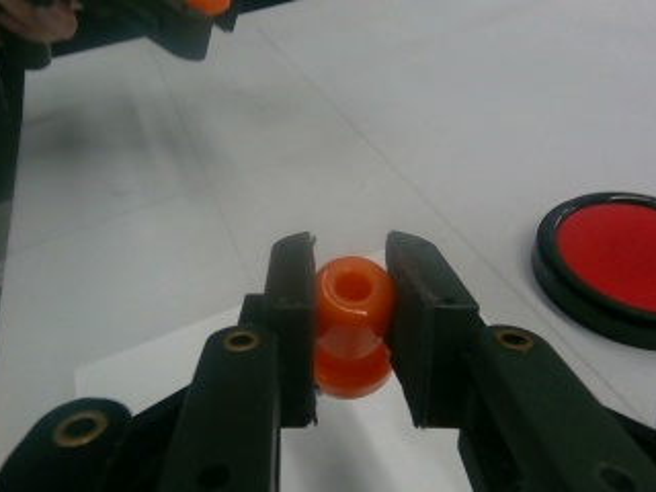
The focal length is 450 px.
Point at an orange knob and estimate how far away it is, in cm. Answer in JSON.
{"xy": [351, 281], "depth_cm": 8.4}
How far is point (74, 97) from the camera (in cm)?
33.5
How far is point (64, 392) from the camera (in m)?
0.164
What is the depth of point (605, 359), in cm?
14.9
